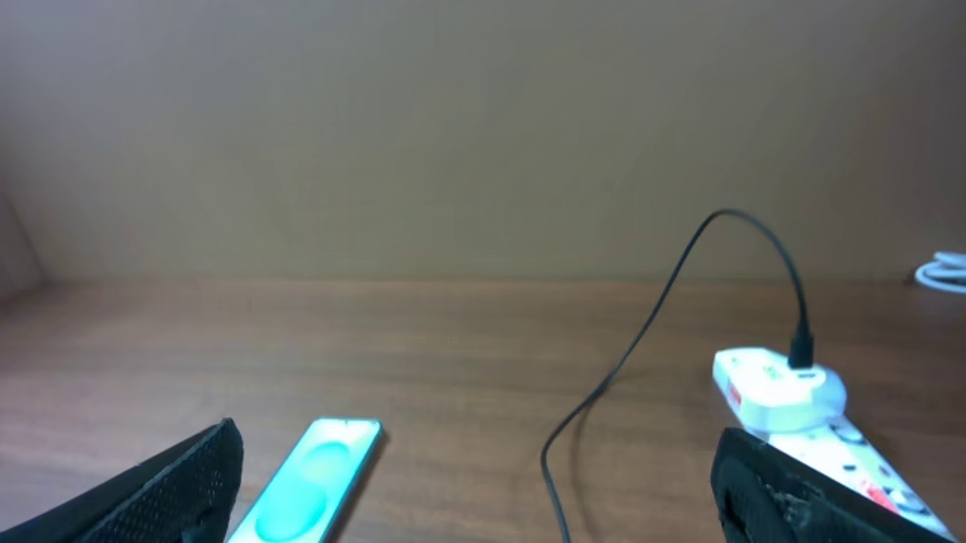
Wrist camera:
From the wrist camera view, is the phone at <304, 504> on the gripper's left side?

Yes

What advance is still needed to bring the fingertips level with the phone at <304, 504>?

That'd be 18 cm.

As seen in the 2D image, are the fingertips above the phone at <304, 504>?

Yes.

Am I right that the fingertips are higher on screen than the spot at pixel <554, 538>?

Yes.

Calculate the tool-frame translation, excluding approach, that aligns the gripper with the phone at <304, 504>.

It's 13 cm left and 23 cm down.

